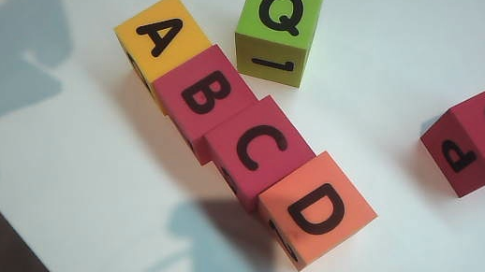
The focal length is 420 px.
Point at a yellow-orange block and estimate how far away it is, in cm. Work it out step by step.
Location: (161, 37)
Edges: (132, 64), (196, 22)
Size in pixels = √((196 − 132)² + (64 − 22)²) = 77 px
Physical size ≈ 5.1 cm
Distance from the camera = focal length × physical size / size in pixels = 420 × 5.1 / 77 = 27.8 cm
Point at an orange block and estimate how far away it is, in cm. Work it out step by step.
Location: (313, 210)
Edges: (290, 174), (338, 243)
Size in pixels = √((338 − 290)² + (243 − 174)²) = 84 px
Physical size ≈ 4.9 cm
Distance from the camera = focal length × physical size / size in pixels = 420 × 4.9 / 84 = 24.5 cm
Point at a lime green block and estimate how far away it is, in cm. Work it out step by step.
Location: (275, 29)
Edges: (240, 17), (313, 36)
Size in pixels = √((313 − 240)² + (36 − 17)²) = 75 px
Physical size ≈ 5.0 cm
Distance from the camera = focal length × physical size / size in pixels = 420 × 5.0 / 75 = 28.0 cm
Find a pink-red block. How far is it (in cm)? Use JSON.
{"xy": [473, 143], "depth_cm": 25.3}
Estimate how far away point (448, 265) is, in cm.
28.5
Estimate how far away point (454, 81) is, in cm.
31.5
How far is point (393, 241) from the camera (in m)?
0.291
